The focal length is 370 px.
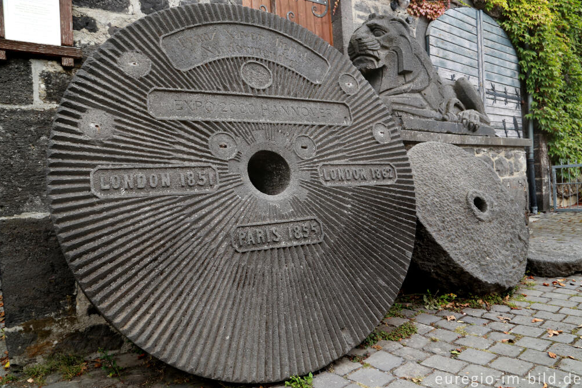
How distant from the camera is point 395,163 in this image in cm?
221

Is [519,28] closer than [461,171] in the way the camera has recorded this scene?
No

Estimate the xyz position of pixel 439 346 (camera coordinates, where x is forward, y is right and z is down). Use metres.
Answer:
(1.93, 0.79, 0.81)

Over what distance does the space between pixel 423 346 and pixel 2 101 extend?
99.5 inches

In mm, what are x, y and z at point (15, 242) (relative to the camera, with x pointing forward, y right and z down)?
(1846, -1385, 245)

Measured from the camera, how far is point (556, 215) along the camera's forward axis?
21.5 ft

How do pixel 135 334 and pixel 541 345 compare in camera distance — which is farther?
pixel 541 345

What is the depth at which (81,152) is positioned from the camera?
147 centimetres

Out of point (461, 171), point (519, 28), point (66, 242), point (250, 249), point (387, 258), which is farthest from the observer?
point (519, 28)

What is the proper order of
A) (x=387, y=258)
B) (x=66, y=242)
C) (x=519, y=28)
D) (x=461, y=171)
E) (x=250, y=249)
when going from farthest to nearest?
(x=519, y=28) > (x=461, y=171) > (x=387, y=258) > (x=250, y=249) > (x=66, y=242)

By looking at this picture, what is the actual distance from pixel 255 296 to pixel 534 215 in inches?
273

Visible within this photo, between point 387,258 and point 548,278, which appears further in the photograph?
point 548,278

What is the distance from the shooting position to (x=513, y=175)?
14.5ft

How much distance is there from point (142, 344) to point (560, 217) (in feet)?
23.1

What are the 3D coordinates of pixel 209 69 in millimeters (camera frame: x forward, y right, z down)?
(1829, -405, -622)

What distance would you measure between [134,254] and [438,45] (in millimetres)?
5440

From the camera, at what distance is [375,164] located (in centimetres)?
213

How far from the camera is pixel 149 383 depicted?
5.49 feet

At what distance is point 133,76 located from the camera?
1.64 meters

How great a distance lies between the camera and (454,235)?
2377mm

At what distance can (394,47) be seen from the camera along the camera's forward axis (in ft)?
12.5

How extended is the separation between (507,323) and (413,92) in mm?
2444

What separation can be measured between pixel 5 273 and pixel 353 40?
136 inches
